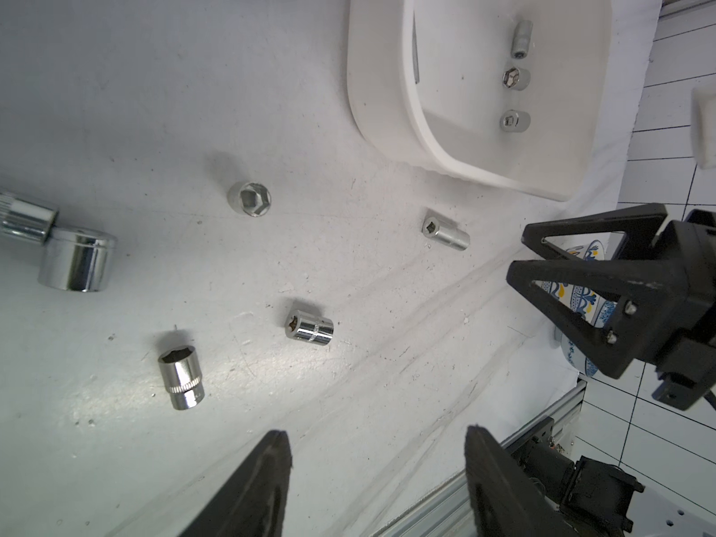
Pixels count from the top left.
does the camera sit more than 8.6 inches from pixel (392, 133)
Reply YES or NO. NO
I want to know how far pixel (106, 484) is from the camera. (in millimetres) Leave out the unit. 148
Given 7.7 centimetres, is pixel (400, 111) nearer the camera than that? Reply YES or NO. NO
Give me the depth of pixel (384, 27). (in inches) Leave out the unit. 5.4
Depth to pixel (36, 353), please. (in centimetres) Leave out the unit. 12.4
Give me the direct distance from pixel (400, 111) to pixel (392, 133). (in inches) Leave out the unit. 0.7
